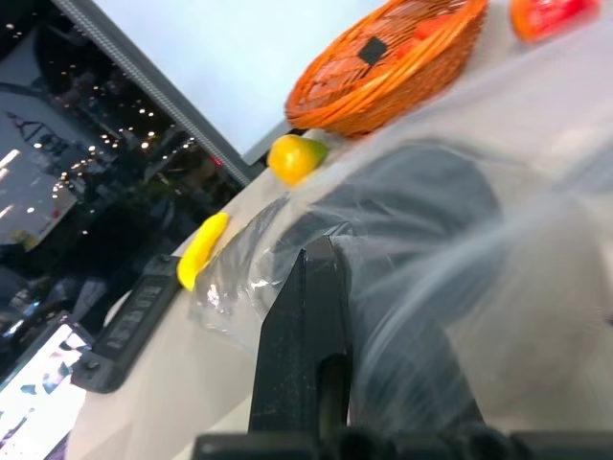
Q: Kindly provide the distance between the surface at [170, 345] and the surface at [92, 359]. (Unit: cm)
A: 12.7
Q: Kindly provide the distance between the surface at [91, 372] and the surface at [110, 393]. (Unit: cm)
A: 3.6
Q: Kindly provide the distance between the surface at [351, 36] and the surface at [91, 425]. (Unit: cm)
A: 62.9
Q: Let me know whether the surface at [92, 359] is farther from the camera than 70 centimeters.
A: no
